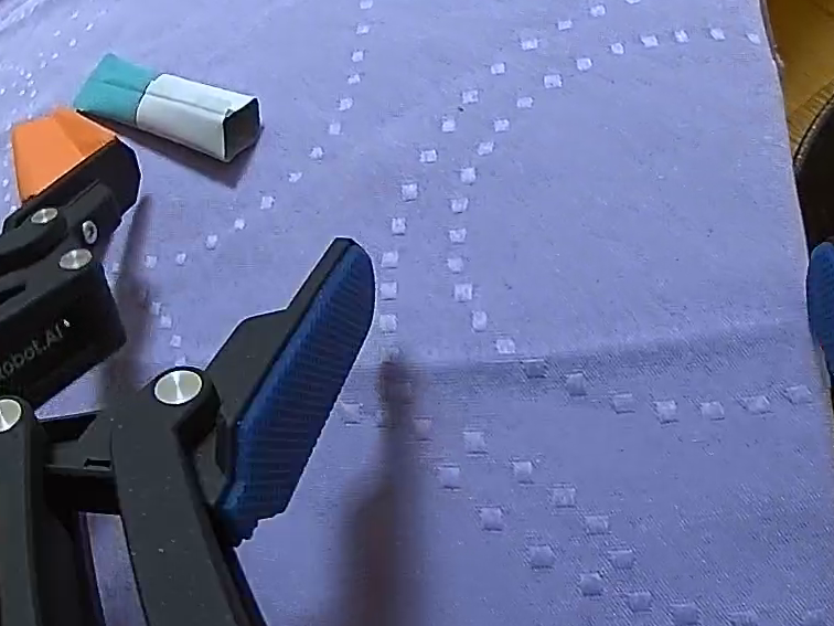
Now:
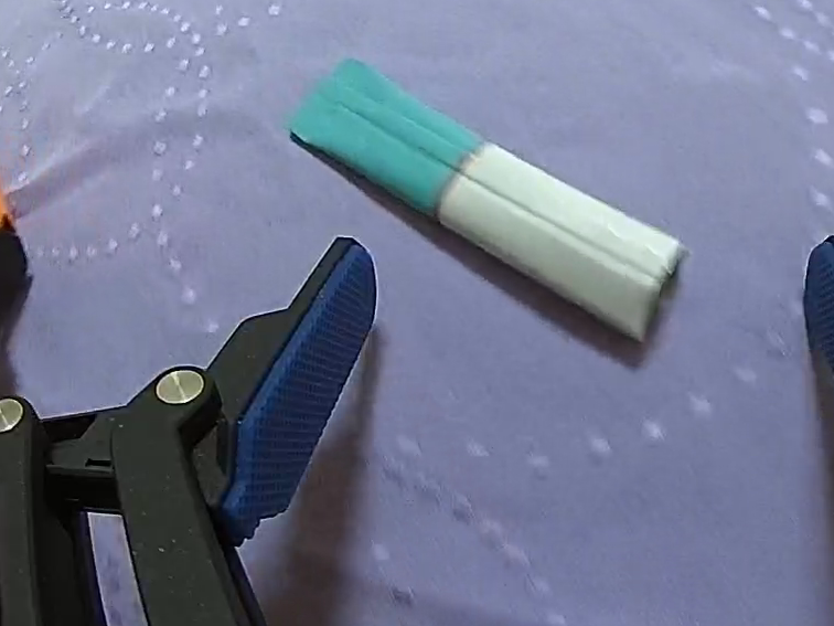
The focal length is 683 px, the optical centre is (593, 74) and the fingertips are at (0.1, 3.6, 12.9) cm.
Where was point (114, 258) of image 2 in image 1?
out of view
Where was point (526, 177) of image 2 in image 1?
[175, 83]
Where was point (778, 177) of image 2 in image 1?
[334, 49]
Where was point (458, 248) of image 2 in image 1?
[151, 142]
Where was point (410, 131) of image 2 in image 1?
[127, 80]
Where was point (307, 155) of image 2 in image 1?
[83, 118]
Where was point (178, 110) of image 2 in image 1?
[17, 120]
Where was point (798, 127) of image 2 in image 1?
[352, 14]
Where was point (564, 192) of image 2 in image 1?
[190, 84]
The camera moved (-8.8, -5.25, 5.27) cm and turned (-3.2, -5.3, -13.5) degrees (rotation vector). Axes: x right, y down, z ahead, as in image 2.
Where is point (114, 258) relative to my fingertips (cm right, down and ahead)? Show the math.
In image 1: out of view, so can't triangulate
Estimated depth ≈ 12.9 cm
Right of the camera ≈ -11.5 cm
Down from the camera ≈ 4.4 cm
Offset = (right, down, depth) - fingertips = (-11.5, 4.4, 12.9) - (0.1, 3.6, 12.9) = (-11.6, 0.8, 0.0) cm
Between the fingers? no
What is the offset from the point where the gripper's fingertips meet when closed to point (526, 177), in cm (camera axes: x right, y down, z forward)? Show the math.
In image 1: (175, 83)
Lens distortion: too large to triangulate
Estimated depth ≈ 12.6 cm
Right of the camera = (x - centre x) × depth / focal length = (526 - 593) × 12.6 / 683 = -1.2 cm
Down from the camera = (y - centre y) × depth / focal length = (177 - 74) × 12.6 / 683 = 1.9 cm
Offset = (right, down, depth) - fingertips = (-1.2, 1.9, 12.6) - (0.1, 3.6, 12.9) = (-1.3, -1.7, -0.3) cm
Between the fingers? maybe
